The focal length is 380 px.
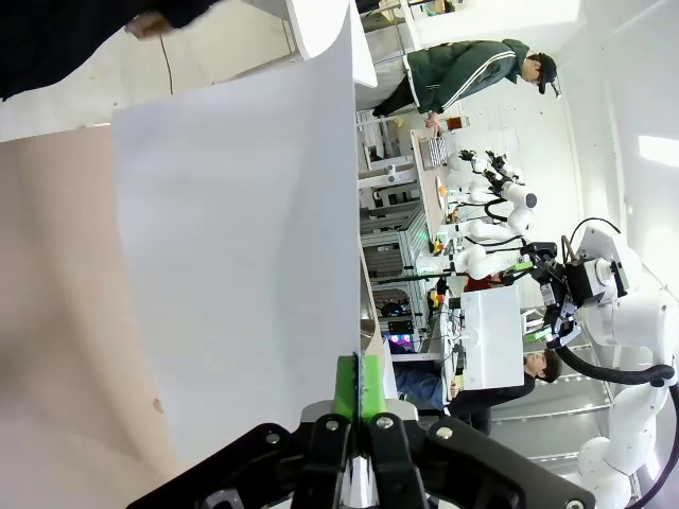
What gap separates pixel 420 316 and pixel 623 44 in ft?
10.51

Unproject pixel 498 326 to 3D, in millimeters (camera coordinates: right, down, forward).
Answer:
(945, 391, 2107)

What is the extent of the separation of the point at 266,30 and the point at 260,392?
2626 mm

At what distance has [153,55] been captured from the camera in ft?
4.36

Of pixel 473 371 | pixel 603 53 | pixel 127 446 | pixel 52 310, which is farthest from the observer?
pixel 603 53

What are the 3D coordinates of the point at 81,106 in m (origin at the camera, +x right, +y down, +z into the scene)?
(-0.865, -0.517, 1.014)

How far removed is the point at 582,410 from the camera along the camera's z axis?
333.3 centimetres

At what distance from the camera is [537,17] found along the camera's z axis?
9.442 feet

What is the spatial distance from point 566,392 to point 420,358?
252.3 cm

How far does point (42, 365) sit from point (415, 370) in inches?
99.25

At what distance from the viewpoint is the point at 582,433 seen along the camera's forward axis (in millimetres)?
3112

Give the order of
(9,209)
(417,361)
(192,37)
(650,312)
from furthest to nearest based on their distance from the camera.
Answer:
(417,361) > (192,37) > (650,312) > (9,209)

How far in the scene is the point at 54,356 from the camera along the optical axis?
21.1 cm

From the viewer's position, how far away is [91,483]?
0.21m

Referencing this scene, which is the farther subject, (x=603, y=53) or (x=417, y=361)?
(x=603, y=53)

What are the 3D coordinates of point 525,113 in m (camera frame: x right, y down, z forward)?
(2.196, -1.706, 3.891)

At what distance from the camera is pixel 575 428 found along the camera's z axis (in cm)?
318.4

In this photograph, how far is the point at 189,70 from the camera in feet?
5.03

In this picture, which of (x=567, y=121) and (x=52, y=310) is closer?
(x=52, y=310)

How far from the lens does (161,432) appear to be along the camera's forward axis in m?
0.29

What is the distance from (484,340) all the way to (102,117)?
221.4 centimetres

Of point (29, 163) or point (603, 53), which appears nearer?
point (29, 163)

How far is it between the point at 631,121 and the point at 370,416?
403.8 cm
